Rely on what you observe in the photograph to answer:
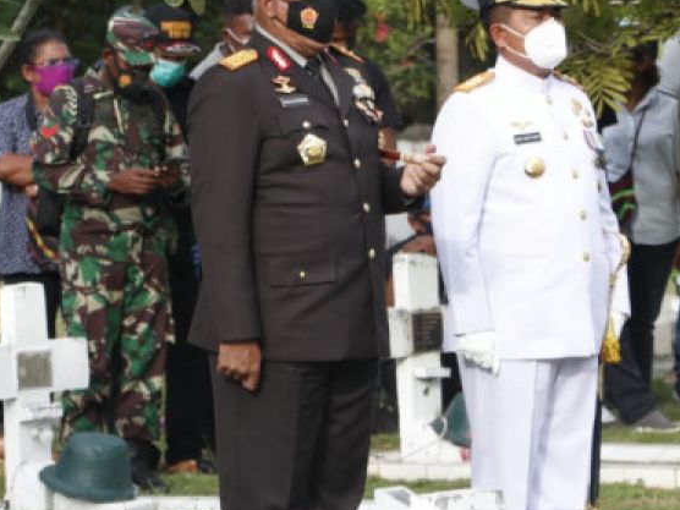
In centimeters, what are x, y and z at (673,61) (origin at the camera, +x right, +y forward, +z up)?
(189, 2580, 110)

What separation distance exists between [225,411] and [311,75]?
1.10 meters

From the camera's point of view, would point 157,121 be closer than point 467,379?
No

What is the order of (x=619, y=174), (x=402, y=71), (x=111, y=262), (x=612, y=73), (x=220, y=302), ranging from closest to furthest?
(x=220, y=302) < (x=612, y=73) < (x=111, y=262) < (x=619, y=174) < (x=402, y=71)

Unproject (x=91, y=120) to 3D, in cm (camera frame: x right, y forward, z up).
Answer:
(-119, 2169, 64)

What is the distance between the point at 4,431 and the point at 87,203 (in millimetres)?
1180

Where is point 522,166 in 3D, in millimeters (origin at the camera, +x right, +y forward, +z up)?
(611, 15175, 294)

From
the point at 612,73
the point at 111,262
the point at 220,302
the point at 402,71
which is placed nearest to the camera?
the point at 220,302

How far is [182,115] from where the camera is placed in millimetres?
22411

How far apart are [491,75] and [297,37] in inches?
45.6

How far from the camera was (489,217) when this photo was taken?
1527 cm

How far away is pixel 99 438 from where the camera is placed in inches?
805

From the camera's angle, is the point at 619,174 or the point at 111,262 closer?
the point at 111,262

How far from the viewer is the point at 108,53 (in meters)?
21.8

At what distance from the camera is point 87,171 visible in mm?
21636

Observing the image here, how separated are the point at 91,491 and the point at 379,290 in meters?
5.95

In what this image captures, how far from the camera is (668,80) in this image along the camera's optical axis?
84.9 ft

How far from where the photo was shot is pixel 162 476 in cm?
2269

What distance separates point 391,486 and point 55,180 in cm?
231

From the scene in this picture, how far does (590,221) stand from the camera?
15445 mm

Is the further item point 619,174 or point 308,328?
point 619,174

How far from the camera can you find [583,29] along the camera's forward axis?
55.6ft

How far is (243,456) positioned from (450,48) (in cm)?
2736
